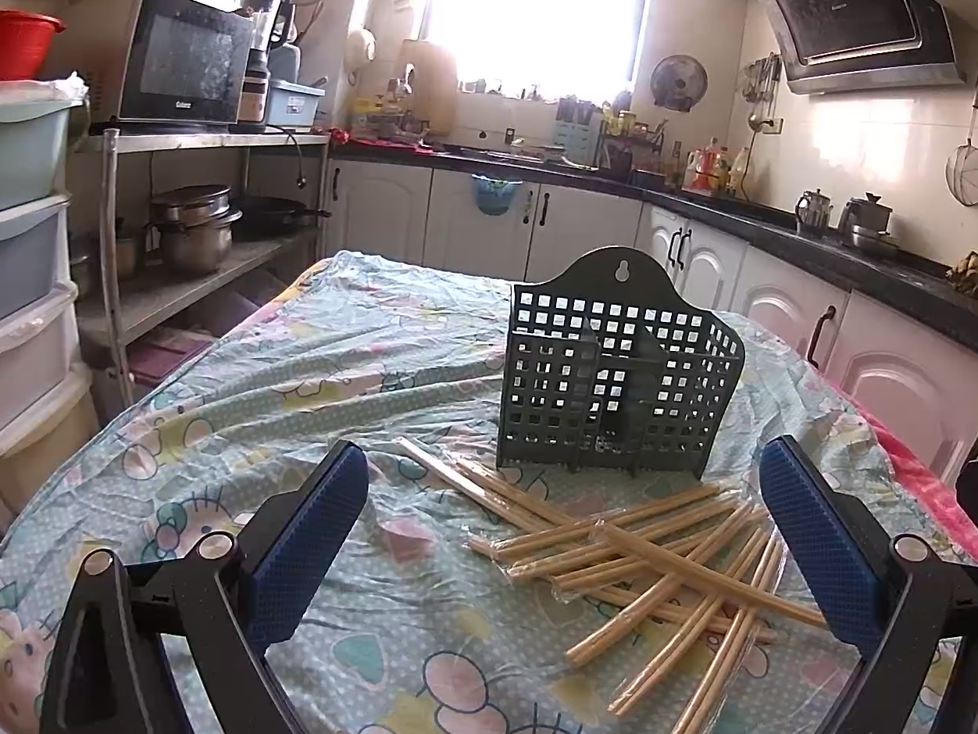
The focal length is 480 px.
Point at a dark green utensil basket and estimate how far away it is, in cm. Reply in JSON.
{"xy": [617, 372], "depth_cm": 34.5}
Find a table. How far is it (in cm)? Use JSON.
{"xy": [189, 413], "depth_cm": 29.2}
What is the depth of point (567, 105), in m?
2.180
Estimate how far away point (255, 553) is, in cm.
6.2
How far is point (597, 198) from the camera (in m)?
1.802
